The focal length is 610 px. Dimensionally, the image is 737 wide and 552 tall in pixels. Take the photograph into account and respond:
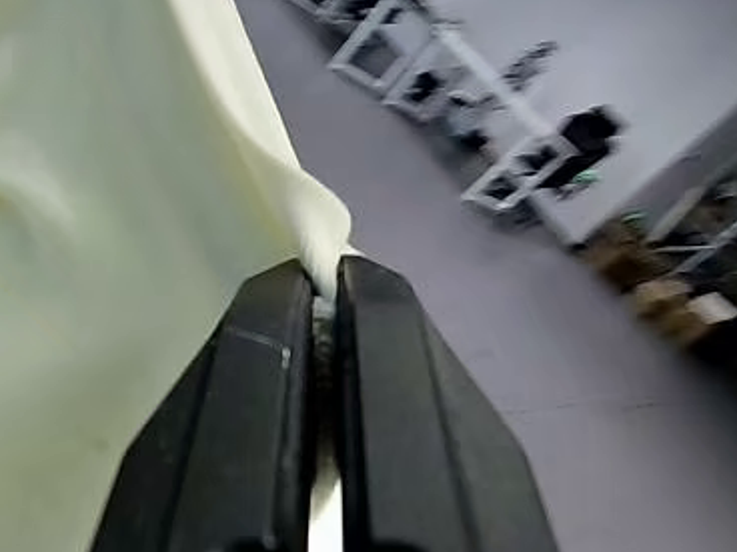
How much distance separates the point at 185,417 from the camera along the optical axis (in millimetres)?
64

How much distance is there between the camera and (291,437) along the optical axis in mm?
63

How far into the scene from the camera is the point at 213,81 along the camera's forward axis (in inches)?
3.94

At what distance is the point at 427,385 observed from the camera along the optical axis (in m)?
0.067

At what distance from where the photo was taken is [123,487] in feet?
0.200

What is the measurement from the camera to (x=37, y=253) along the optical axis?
12.6cm

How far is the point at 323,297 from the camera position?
0.087 metres

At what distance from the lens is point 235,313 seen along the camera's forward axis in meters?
0.076

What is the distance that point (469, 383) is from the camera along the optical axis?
68 millimetres

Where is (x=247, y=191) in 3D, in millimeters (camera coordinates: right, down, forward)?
(-20, -14, 99)
